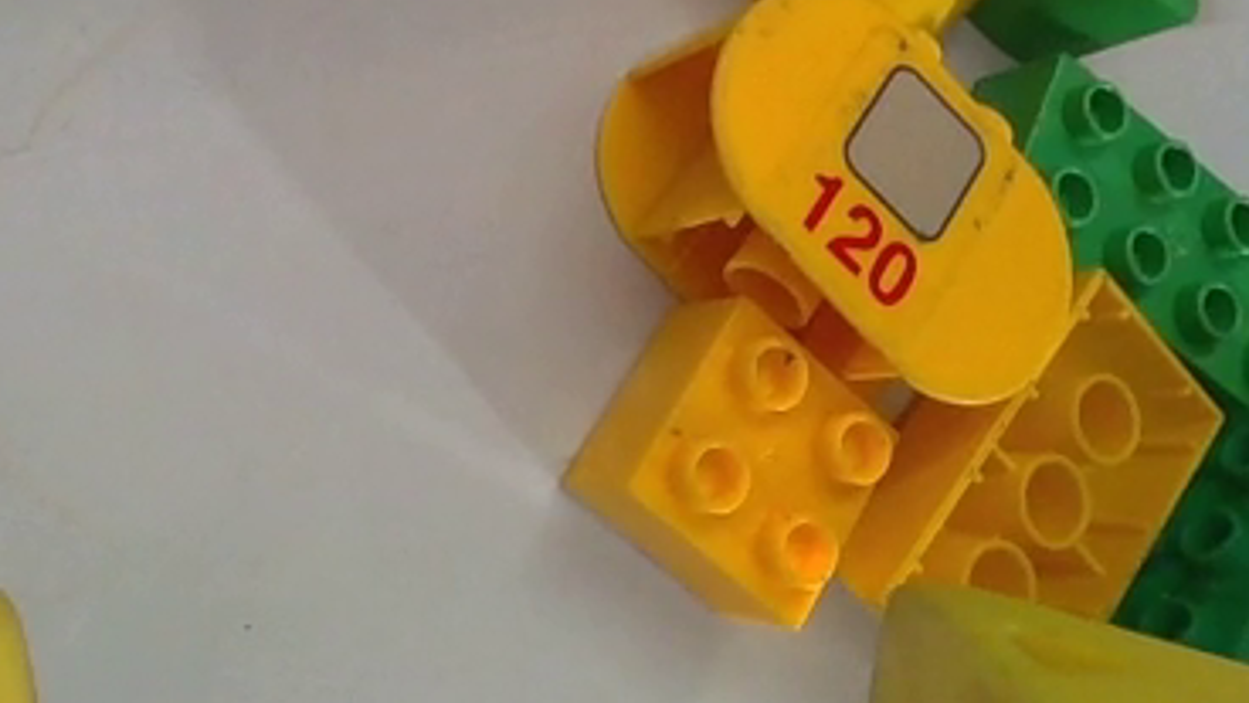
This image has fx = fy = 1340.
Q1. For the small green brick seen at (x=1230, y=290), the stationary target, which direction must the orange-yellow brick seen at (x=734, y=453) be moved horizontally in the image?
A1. Right.

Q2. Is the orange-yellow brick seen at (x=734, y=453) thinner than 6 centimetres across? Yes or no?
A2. Yes.

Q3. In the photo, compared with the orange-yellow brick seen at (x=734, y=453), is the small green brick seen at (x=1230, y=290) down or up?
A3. Up.

